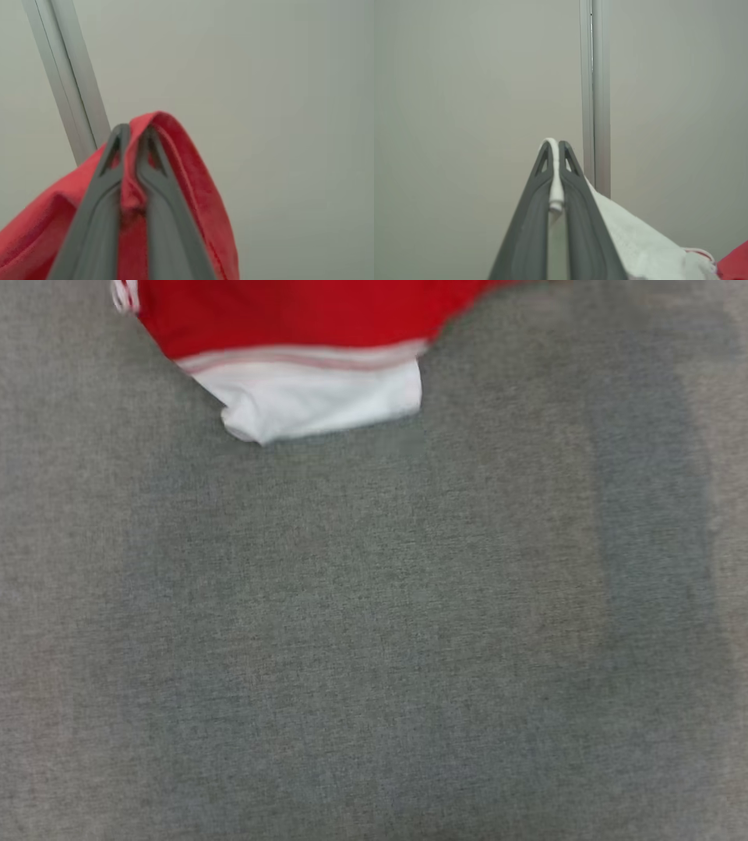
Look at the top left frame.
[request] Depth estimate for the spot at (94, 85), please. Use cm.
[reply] About 38.2 cm from the camera.
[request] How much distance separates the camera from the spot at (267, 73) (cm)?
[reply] About 38.2 cm from the camera.
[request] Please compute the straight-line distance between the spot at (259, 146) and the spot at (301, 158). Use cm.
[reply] About 5.8 cm.
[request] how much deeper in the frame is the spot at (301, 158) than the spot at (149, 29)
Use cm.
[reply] Just about 5.5 cm.
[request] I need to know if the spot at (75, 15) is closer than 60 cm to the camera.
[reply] yes
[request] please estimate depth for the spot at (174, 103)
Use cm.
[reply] It's roughly 39.1 cm from the lens.
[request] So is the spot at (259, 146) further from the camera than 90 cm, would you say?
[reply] no
